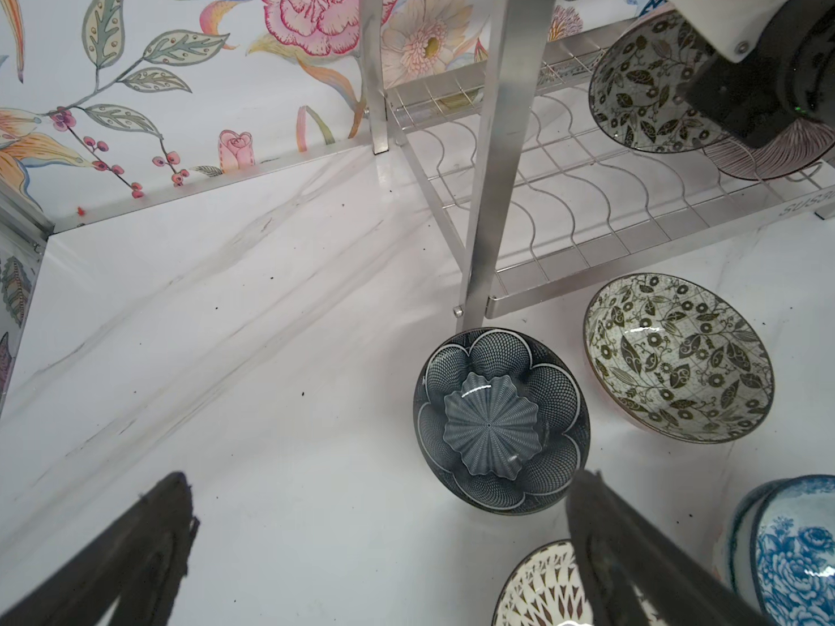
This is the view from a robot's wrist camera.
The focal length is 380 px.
1. Where's the dark grey-blue bowl at x=500, y=417 relative to the claw, left or right?
Right.
2. Looking at the gripper, is the leaf-patterned bowl at x=677, y=355 off to its left or its right?
Right.
3. What depth does the camera see the dark grey-blue bowl at x=500, y=417 at, in inches?
11.7in.
4. Distance from the jaw tips to the leaf-patterned bowl at x=677, y=355 along the approach axis, in inches?
7.2in.
